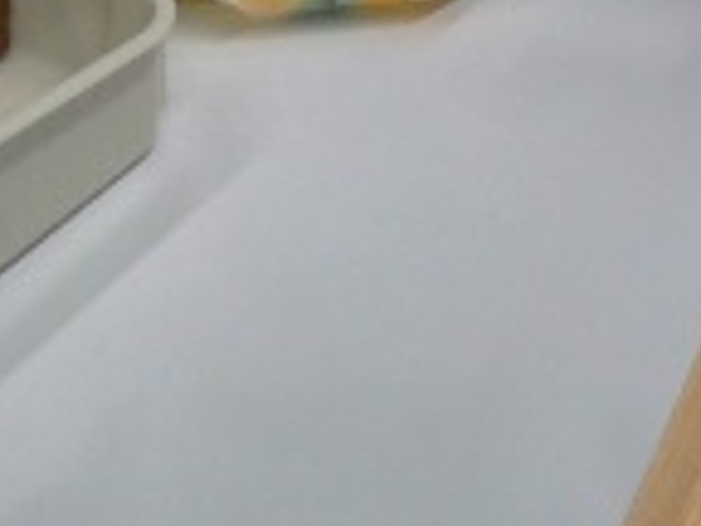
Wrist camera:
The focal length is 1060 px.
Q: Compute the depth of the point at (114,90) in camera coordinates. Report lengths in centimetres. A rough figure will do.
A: It's roughly 24 centimetres from the lens.
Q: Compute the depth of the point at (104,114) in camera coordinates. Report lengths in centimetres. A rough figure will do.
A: It's roughly 25 centimetres from the lens.
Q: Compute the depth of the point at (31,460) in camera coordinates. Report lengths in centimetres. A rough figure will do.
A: It's roughly 20 centimetres from the lens.
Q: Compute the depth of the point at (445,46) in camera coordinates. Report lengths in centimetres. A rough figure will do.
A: It's roughly 33 centimetres from the lens.
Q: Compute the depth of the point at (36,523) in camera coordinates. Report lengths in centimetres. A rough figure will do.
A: It's roughly 19 centimetres from the lens.
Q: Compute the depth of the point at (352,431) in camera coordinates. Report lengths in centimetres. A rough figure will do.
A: It's roughly 22 centimetres from the lens.
